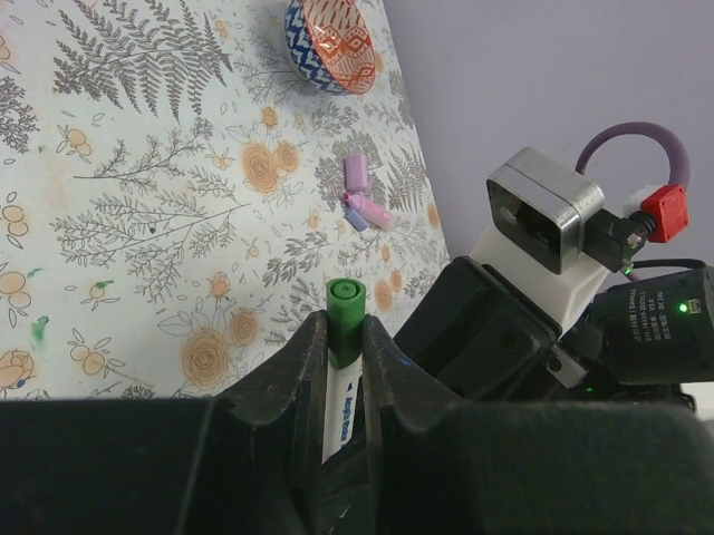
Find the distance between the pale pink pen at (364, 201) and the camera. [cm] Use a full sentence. Seen from the camera, the pale pink pen at (364, 201) lies at a depth of 49.5cm.
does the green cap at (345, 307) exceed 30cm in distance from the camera No
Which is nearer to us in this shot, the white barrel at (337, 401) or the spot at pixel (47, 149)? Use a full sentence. Of the white barrel at (337, 401) and the spot at pixel (47, 149), the shallower in depth is the white barrel at (337, 401).
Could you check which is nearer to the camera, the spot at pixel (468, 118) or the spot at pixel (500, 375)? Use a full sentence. Checking the spot at pixel (468, 118) against the spot at pixel (500, 375), the one with less depth is the spot at pixel (500, 375).
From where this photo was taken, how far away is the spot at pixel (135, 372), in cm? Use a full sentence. The estimated depth of the spot at pixel (135, 372) from the camera is 26.8cm.
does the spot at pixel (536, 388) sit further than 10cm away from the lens Yes
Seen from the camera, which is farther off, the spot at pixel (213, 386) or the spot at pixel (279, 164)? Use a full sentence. Comparing how far the spot at pixel (213, 386) and the spot at pixel (279, 164) are from the camera, the farther is the spot at pixel (279, 164).
